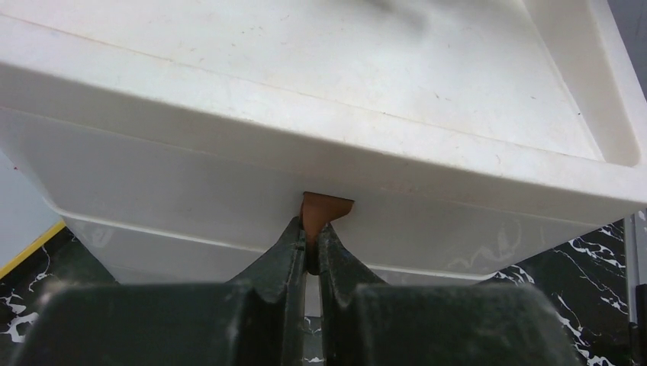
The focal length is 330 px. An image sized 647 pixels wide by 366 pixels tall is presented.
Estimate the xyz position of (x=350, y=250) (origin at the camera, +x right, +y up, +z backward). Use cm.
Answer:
(1.6, -3.2, -16.5)

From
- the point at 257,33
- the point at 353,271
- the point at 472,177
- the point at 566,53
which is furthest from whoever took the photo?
the point at 566,53

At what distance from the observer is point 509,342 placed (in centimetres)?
3.0

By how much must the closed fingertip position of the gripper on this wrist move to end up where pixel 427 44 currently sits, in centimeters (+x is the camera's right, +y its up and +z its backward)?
(5.5, 8.5, -0.7)

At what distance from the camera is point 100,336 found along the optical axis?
0.030m

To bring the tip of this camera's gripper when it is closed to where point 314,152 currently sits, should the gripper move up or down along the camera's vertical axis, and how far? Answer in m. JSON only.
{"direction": "up", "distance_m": 0.028}

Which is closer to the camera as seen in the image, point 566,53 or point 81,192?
point 81,192

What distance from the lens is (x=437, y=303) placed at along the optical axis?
32mm

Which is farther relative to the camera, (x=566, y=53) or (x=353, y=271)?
(x=566, y=53)

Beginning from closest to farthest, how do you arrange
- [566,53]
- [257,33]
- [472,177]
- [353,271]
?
[353,271] < [472,177] < [257,33] < [566,53]

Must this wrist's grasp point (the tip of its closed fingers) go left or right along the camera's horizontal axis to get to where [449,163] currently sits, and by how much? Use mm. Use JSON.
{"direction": "right", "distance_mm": 44}

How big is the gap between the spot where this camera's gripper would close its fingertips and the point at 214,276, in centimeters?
10.2

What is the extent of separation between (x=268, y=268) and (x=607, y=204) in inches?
4.98

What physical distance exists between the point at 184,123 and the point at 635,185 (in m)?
0.164

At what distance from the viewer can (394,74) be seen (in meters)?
0.141

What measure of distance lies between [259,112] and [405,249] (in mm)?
105

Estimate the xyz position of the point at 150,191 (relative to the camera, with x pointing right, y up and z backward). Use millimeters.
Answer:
(-66, -2, -130)

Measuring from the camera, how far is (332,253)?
101mm

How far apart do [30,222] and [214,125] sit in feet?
0.848

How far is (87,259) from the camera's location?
28.8cm

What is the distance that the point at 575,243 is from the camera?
45.4cm

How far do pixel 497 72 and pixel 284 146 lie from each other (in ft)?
0.410

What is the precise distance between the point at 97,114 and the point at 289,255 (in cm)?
7.1

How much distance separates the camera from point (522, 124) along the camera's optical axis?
150 mm

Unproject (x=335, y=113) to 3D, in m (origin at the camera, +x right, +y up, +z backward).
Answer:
(0.005, 0.022, -0.101)

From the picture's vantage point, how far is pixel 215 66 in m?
0.116

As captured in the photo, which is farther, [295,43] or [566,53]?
[566,53]
